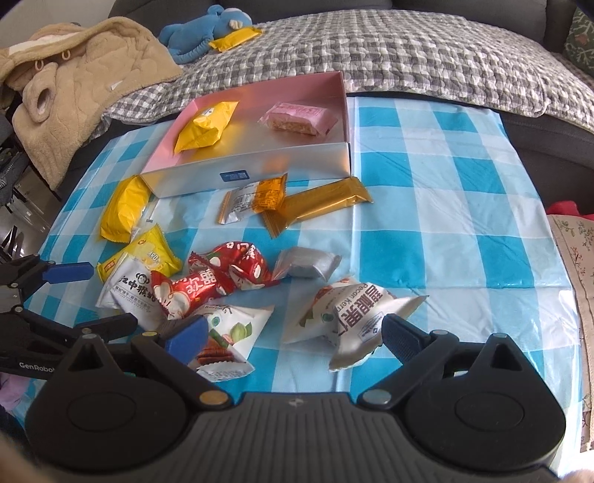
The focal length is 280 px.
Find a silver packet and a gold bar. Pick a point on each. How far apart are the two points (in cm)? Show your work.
Silver packet: pixel (308, 262), depth: about 20.9 cm
Gold bar: pixel (319, 204), depth: about 25.3 cm
Gap across the image: about 5.3 cm
Depth gap = 25.3 - 20.9 = 4.4 cm
Total distance = sqrt(gap across the image^2 + depth gap^2) = sqrt(5.3^2 + 4.4^2) = 6.9 cm
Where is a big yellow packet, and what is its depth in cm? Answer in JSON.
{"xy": [124, 210], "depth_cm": 29.3}
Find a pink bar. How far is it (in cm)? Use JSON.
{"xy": [299, 117], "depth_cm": 31.1}
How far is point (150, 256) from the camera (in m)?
0.245
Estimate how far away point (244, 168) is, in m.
0.279
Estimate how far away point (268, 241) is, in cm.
25.5
